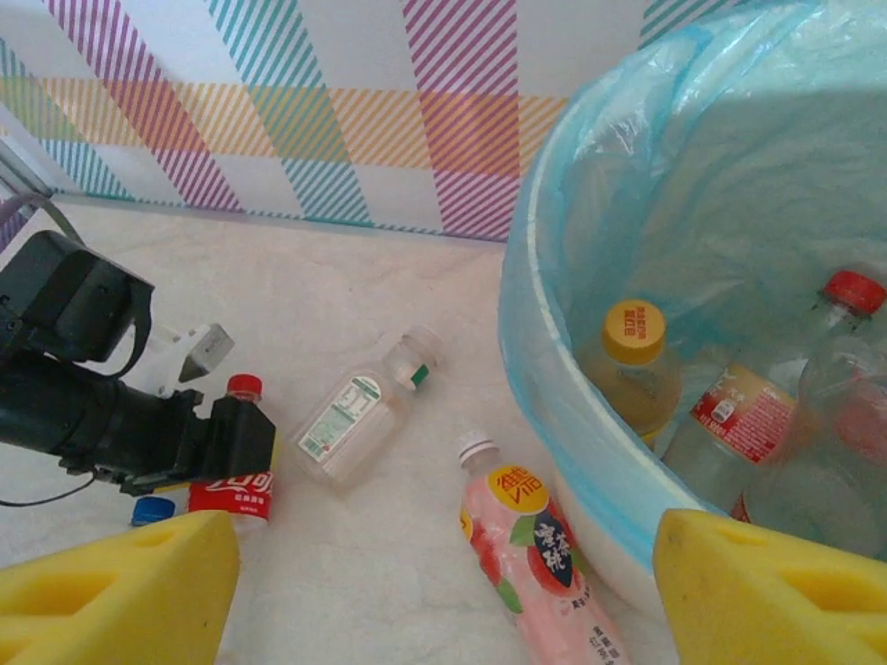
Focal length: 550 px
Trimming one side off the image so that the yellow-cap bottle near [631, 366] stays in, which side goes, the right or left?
Left.

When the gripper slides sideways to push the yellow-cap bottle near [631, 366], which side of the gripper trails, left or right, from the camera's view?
Left.

